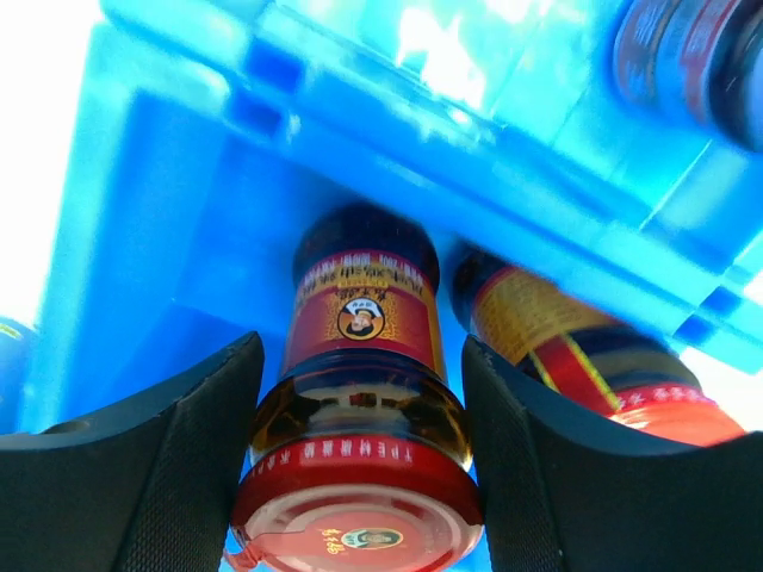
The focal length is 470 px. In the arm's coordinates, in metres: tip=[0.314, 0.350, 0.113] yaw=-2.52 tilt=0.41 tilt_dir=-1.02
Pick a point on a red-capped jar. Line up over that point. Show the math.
Red-capped jar: at (359, 483)
Spot straight below the gripper: (362, 345)
Offset right in the picture ~ 0.001 m
Offset up in the picture ~ 0.009 m (measured in the arm's xy plane; from this camera angle, the point appears below the landing spot)
Picture right, in the arm's axes = (cos(yaw), sin(yaw)) = (cos(-2.52), sin(-2.52)) = (-0.813, -0.582)
Picture up, in the arm's axes = (-sin(yaw), cos(yaw)) = (0.582, -0.813)
Move = offset right * picture right + offset up * picture up = 0.001 * (-0.813, -0.582) + 0.009 * (0.582, -0.813) = (0.004, -0.008) m
Goal = tip + move = (0.314, 0.350) + (0.004, -0.008) = (0.318, 0.342) m
Length of the move = sqrt(0.004**2 + (-0.008)**2) = 0.009 m
Lined up already (within 0.02 m)? 0.009 < 0.02, so yes
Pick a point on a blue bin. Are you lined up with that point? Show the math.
Blue bin: at (236, 118)
Spot straight below the gripper: (362, 345)
Offset right in the picture ~ -0.028 m
Offset up in the picture ~ 0.069 m
Picture right, in the arm's axes = (cos(yaw), sin(yaw)) = (cos(-2.52), sin(-2.52)) = (-0.813, -0.582)
Picture up, in the arm's axes = (-sin(yaw), cos(yaw)) = (0.582, -0.813)
Move = offset right * picture right + offset up * picture up = -0.028 * (-0.813, -0.582) + 0.069 * (0.582, -0.813) = (0.063, -0.040) m
Goal = tip + move = (0.314, 0.350) + (0.063, -0.040) = (0.377, 0.310) m
Length of the move = sqrt(0.063**2 + (-0.040)**2) = 0.075 m
Lined up (within 0.02 m)? 0.075 >= 0.02, so no
